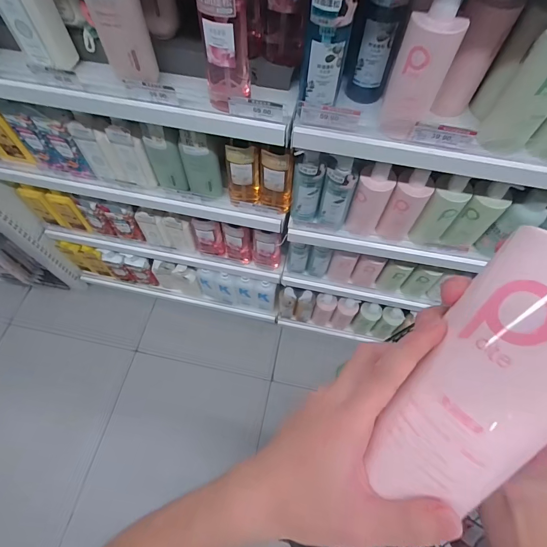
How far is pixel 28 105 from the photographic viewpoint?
0.775m

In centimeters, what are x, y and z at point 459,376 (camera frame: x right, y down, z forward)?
(9.8, 5.4, 17.9)

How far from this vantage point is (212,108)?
26.16 inches

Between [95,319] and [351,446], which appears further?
[95,319]

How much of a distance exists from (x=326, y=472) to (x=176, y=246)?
1.104 m

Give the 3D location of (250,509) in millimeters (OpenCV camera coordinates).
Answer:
(-15, 154, 223)

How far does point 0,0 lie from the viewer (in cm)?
57.0

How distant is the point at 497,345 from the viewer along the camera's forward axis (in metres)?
0.168

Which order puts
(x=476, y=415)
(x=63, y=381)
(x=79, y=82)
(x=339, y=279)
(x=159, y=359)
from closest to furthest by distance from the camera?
(x=476, y=415), (x=79, y=82), (x=339, y=279), (x=159, y=359), (x=63, y=381)

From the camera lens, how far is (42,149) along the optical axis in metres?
0.912

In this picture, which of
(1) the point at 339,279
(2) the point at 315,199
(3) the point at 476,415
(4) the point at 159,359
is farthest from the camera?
(4) the point at 159,359

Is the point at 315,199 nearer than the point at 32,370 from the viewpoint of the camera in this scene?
Yes

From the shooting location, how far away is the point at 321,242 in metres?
0.930

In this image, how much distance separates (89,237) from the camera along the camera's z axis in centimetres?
130.5

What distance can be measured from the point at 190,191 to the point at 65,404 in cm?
170.5

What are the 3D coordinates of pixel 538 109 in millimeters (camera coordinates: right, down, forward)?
(410, -254, 527)

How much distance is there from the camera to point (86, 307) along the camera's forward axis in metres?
1.801

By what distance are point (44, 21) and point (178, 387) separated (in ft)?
5.119

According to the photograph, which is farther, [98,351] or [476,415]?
[98,351]

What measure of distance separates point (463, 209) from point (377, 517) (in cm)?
73.0

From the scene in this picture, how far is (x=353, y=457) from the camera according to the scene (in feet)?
0.651

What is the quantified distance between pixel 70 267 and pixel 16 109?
0.822m

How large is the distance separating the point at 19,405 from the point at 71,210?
1.218m
